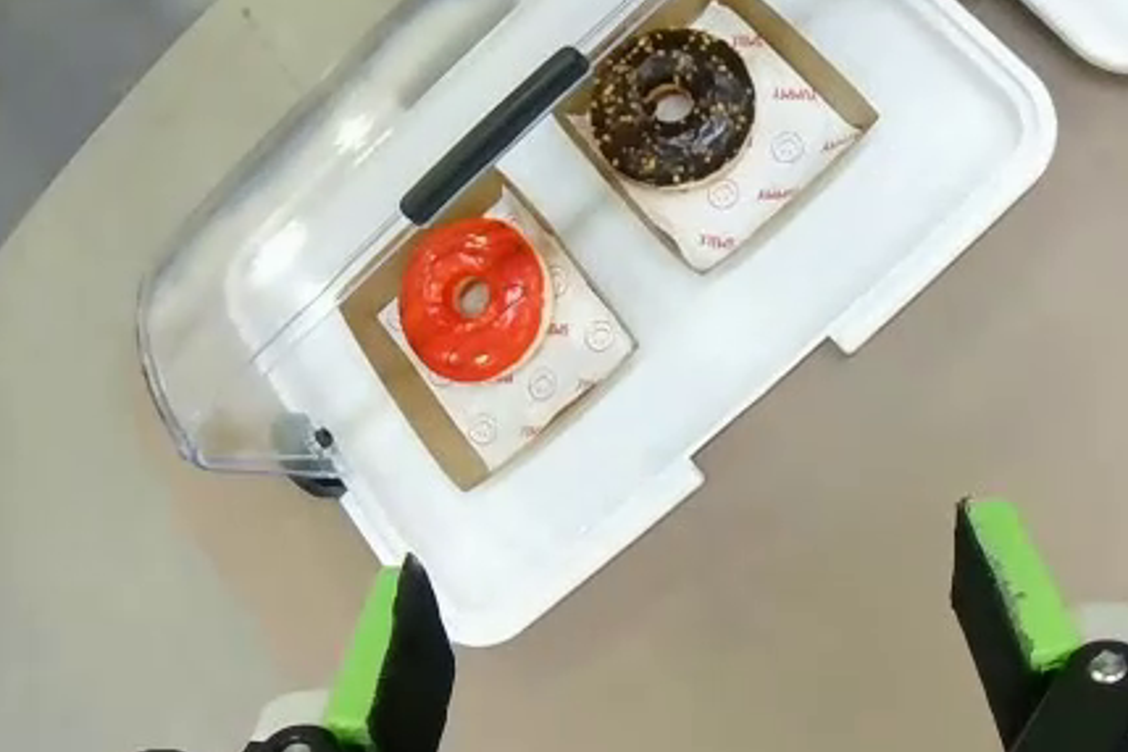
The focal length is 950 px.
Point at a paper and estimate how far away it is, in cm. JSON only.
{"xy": [498, 414], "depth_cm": 54.5}
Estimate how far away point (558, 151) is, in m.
0.565
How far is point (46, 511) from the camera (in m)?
1.725
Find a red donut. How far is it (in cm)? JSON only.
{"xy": [477, 282], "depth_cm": 54.6}
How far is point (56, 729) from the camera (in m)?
1.644
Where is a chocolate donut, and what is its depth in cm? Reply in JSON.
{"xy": [674, 93], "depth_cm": 52.5}
